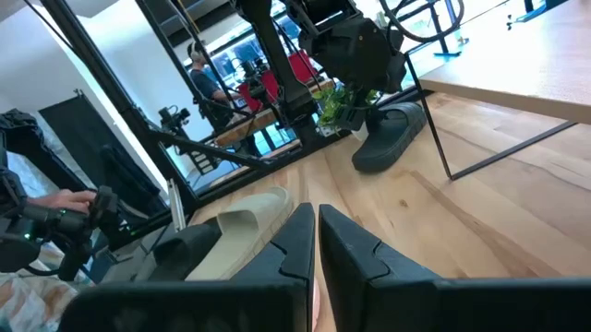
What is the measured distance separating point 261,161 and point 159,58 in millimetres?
3187

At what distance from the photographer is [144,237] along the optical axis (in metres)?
0.855

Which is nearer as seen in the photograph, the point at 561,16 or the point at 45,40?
the point at 561,16

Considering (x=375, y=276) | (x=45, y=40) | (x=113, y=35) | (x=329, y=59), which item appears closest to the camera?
(x=375, y=276)

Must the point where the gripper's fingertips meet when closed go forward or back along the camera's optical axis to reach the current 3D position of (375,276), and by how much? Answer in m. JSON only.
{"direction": "back", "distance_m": 0.049}

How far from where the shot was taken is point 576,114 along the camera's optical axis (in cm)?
16.2

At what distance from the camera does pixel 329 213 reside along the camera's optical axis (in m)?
0.096

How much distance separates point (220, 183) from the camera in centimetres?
85.6

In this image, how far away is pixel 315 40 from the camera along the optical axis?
0.437 meters

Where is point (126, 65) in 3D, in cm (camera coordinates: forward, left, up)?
(336.2, 191.1, 114.4)

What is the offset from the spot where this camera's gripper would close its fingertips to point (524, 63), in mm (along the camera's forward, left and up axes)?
(136, -178, 104)

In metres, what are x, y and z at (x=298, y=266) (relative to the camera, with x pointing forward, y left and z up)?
(0.062, -0.001, -0.021)

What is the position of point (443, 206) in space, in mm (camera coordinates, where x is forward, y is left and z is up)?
(363, -180, -49)

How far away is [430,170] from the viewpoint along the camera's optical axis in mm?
444

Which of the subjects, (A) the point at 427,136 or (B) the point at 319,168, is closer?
(A) the point at 427,136

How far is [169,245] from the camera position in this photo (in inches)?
20.13

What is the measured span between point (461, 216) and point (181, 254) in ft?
1.379

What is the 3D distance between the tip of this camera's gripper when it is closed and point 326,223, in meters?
0.018

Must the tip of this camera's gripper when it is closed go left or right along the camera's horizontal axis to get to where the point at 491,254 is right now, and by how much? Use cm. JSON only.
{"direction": "right", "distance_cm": 17.1}

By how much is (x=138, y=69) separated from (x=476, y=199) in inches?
149.59

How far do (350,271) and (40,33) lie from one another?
3.895 meters

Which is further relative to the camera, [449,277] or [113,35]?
[113,35]

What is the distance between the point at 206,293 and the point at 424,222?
36.2cm

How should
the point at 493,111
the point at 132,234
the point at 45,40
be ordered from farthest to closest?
the point at 45,40 → the point at 132,234 → the point at 493,111

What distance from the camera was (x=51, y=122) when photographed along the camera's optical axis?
2653 mm

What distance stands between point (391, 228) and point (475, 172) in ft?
0.443

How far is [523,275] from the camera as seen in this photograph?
24.5cm
